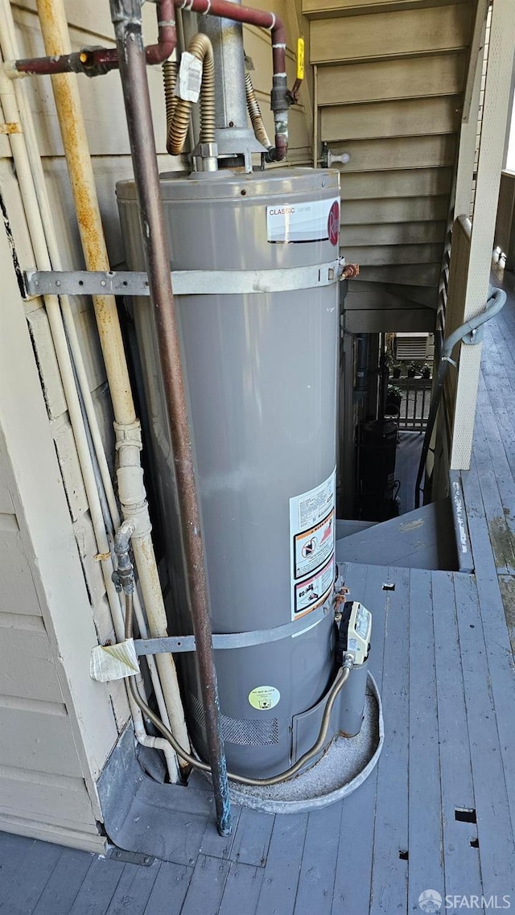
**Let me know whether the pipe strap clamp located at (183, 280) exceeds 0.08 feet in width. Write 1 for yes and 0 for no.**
1

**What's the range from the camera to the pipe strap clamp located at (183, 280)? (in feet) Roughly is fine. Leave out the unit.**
5

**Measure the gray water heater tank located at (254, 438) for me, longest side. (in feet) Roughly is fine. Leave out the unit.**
4

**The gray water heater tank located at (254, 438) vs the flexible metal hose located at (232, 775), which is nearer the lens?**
gray water heater tank

